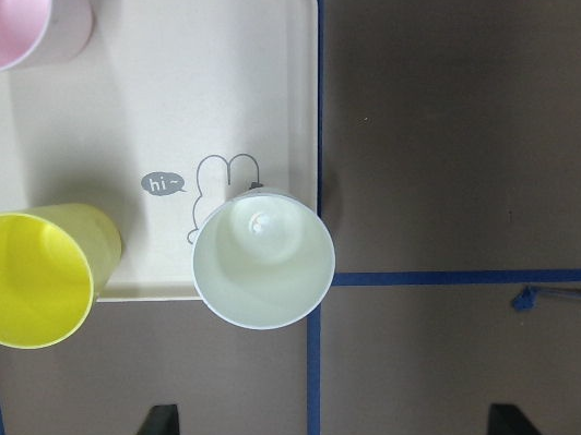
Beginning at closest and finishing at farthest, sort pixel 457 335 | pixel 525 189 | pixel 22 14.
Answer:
pixel 22 14, pixel 525 189, pixel 457 335

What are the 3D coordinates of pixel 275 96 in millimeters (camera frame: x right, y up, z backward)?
(-10, 78, -331)

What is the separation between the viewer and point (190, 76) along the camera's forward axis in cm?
32.8

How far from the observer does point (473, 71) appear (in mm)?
332

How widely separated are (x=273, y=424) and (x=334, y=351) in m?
0.08

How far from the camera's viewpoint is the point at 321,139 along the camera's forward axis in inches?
13.39

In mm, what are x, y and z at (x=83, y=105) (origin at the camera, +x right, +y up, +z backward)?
(-133, 72, -330)

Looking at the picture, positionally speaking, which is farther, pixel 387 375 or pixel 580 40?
pixel 387 375

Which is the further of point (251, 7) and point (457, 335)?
point (457, 335)

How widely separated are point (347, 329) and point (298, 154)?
135mm

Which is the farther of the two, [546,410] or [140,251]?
[546,410]

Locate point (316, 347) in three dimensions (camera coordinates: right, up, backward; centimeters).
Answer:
(1.9, -9.7, -37.5)

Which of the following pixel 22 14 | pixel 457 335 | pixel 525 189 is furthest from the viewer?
pixel 457 335

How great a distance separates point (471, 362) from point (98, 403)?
0.28 m

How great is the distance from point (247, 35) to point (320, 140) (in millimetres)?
80

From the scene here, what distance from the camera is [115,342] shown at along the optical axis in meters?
0.37

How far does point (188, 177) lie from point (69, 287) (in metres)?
0.10

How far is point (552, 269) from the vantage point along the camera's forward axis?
0.36 meters

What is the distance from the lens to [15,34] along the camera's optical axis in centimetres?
31.3

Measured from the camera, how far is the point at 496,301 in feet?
1.21

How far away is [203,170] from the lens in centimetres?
34.2

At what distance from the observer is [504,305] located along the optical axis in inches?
14.57

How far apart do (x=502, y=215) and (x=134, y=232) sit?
0.842 ft
